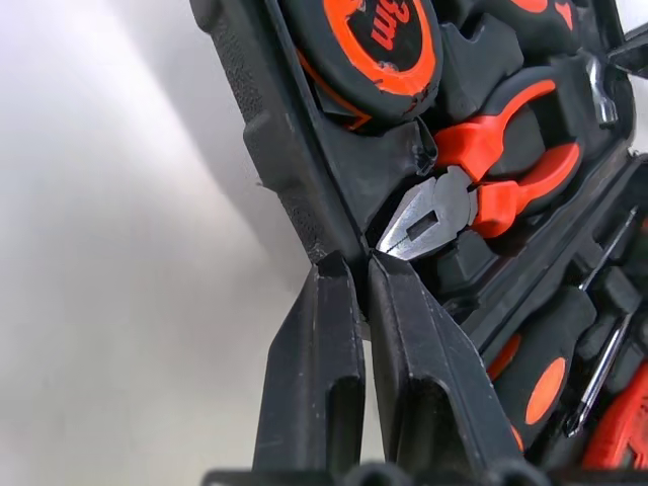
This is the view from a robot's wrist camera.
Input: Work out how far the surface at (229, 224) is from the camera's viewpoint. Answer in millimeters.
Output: Maybe 138 millimeters.
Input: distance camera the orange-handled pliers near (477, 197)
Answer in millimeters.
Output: 125 millimeters, roughly.
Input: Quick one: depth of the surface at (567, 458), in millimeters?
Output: 153 millimeters, roughly.
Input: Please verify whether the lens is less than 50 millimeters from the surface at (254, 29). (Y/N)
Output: N
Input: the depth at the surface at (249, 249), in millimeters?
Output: The surface at (249, 249) sits about 140 millimeters away.
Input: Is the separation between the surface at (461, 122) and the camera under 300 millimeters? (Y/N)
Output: Y
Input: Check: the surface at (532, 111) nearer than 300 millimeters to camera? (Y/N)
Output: Y
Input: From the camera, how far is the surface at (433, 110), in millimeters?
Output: The depth is 126 millimeters.
